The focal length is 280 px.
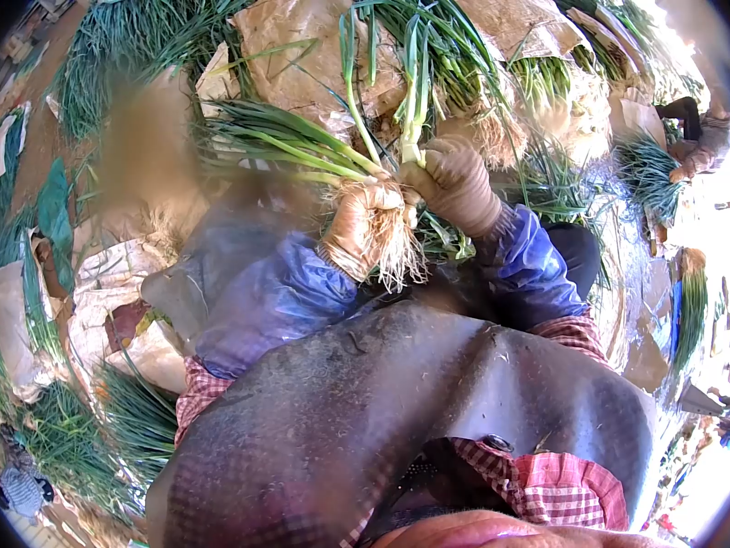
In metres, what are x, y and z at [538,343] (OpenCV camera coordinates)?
(0.146, 0.058, 0.198)

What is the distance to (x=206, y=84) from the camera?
0.55m

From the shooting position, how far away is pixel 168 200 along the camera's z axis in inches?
23.57

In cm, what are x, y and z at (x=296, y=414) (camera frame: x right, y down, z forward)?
(-5.2, 10.8, 19.2)

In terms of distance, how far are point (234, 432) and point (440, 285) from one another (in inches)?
14.93

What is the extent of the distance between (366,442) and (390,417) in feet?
0.09

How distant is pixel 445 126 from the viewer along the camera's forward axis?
0.53 metres

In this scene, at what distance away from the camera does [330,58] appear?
1.426ft

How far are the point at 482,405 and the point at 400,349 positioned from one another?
0.10 metres

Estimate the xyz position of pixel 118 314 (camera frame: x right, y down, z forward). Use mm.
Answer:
(-836, 136, 669)

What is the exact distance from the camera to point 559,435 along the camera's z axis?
13.0cm

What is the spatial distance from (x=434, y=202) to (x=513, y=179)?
0.59m

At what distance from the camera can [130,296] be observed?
0.67 meters

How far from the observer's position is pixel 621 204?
2.700 feet

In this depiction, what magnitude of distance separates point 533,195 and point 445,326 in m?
0.62

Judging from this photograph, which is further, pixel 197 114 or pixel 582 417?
pixel 197 114

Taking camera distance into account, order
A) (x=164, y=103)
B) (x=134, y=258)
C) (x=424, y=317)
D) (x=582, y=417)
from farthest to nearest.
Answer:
(x=134, y=258), (x=164, y=103), (x=424, y=317), (x=582, y=417)

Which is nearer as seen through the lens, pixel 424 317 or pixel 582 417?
pixel 582 417

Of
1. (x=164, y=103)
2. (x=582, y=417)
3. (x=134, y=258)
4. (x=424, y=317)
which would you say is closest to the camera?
(x=582, y=417)

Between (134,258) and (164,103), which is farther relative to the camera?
(134,258)

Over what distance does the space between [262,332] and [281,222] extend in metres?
0.31

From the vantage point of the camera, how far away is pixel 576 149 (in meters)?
0.74

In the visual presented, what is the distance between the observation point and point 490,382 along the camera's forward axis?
6.84 inches
